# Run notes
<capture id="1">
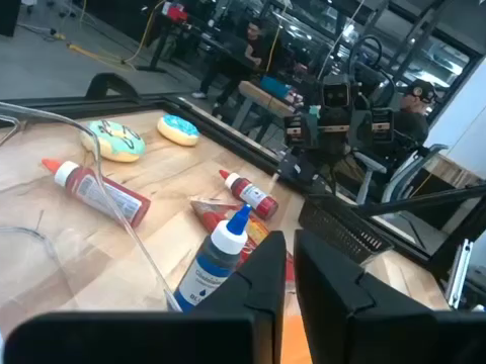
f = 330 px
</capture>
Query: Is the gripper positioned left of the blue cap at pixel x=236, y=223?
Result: No
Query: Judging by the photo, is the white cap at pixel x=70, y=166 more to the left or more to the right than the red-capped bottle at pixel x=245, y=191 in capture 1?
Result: left
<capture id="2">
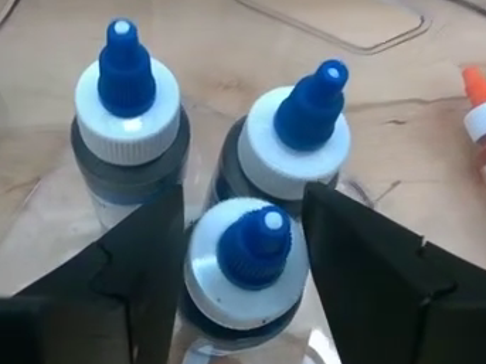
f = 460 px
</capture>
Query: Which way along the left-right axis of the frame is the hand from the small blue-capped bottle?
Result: right
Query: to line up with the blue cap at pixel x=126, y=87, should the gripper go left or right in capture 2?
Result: left
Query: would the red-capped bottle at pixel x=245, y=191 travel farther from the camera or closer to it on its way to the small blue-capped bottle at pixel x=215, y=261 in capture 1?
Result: closer
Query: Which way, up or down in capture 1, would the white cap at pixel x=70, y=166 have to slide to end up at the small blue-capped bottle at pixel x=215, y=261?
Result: down
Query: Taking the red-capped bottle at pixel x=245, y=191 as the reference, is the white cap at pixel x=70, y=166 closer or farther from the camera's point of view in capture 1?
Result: closer
